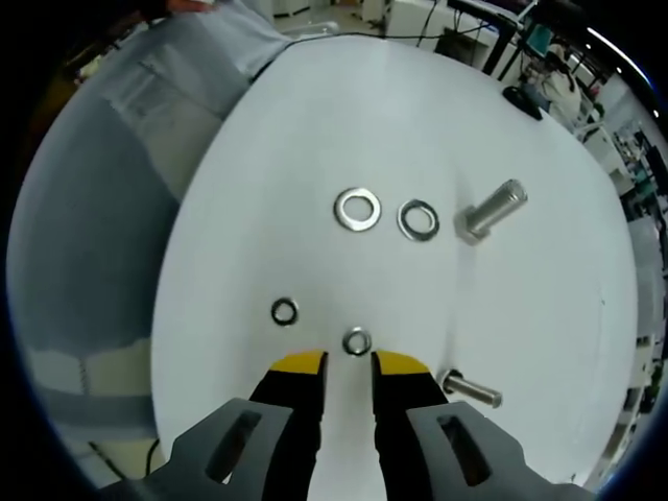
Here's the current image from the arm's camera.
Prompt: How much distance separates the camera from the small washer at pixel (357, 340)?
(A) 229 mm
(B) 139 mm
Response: (B)

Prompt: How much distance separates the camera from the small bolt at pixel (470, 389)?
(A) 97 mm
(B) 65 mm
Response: (A)

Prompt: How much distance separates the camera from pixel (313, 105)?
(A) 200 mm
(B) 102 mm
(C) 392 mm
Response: (A)

